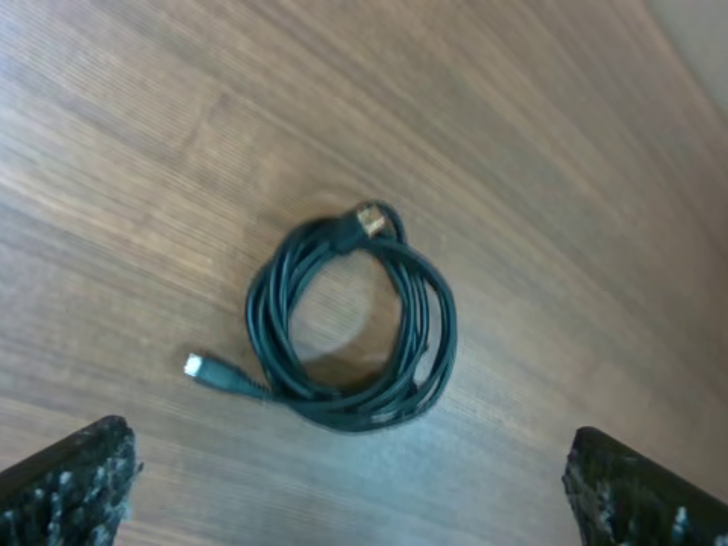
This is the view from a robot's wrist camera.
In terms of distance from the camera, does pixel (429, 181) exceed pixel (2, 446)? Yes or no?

Yes.

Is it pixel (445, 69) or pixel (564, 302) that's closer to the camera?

Pixel (445, 69).

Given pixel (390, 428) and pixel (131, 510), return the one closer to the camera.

Pixel (131, 510).

